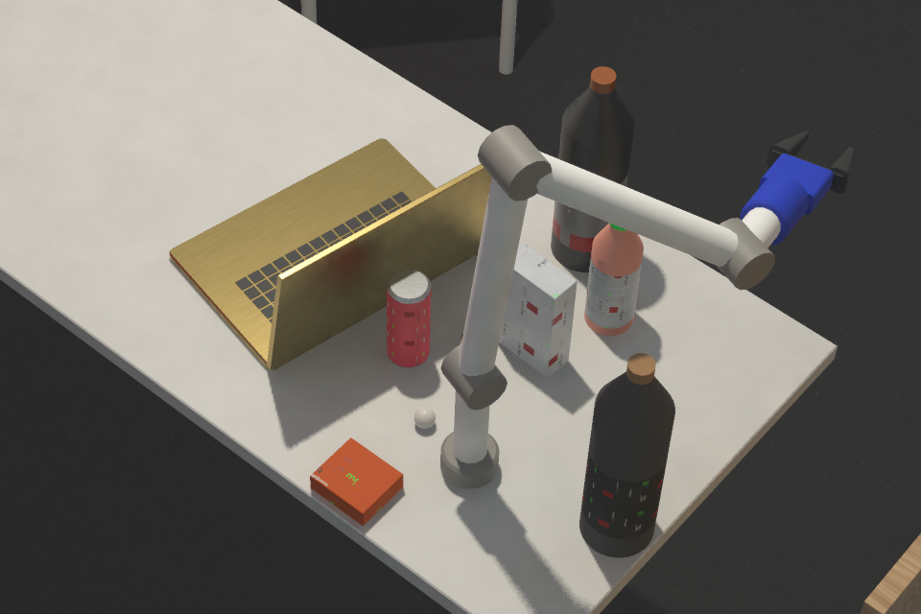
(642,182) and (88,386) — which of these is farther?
(642,182)

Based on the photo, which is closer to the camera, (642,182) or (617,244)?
(617,244)

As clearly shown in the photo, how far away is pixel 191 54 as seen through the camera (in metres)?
2.938

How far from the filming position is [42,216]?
2.741 meters

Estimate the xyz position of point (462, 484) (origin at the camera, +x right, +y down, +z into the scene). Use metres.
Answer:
(0.003, 0.210, 2.481)

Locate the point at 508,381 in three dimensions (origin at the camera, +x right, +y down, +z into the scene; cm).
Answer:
(6.0, 9.2, 259.2)

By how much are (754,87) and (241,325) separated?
175.3 centimetres

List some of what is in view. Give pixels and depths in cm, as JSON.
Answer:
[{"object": "ball", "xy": [424, 417], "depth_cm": 252.5}, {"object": "bottle", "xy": [626, 460], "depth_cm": 228.5}]

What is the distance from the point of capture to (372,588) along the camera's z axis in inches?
132.10

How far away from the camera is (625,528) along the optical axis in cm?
238.7

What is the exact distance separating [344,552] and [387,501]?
3.104 ft

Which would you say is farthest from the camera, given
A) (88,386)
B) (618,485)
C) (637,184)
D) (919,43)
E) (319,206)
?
(919,43)

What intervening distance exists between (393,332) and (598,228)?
298mm

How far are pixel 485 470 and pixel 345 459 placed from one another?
166 mm

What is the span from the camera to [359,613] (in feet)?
10.911

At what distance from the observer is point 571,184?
6.999 ft

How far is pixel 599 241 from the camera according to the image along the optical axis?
254.2cm

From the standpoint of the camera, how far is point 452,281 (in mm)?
2691
